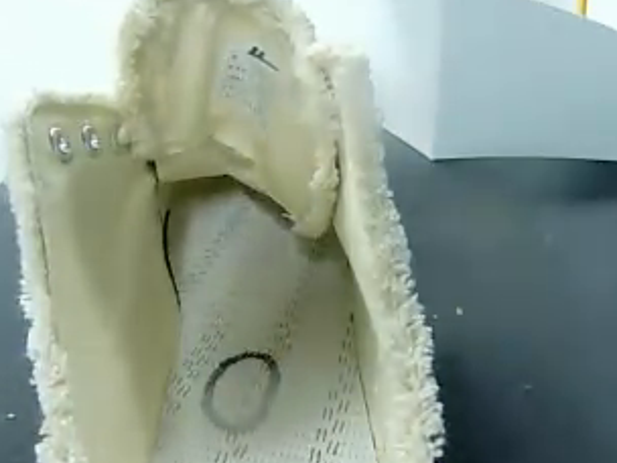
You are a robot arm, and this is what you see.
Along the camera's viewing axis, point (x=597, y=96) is 32.7 cm out.
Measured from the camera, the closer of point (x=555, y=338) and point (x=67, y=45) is point (x=555, y=338).
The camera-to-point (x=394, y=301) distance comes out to 7.7 cm.
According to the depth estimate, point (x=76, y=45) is 121.2 cm from the camera.
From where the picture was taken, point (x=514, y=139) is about 32.9 cm away.
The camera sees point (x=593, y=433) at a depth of 11.5 cm.
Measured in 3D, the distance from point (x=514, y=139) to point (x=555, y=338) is 22.3 cm.
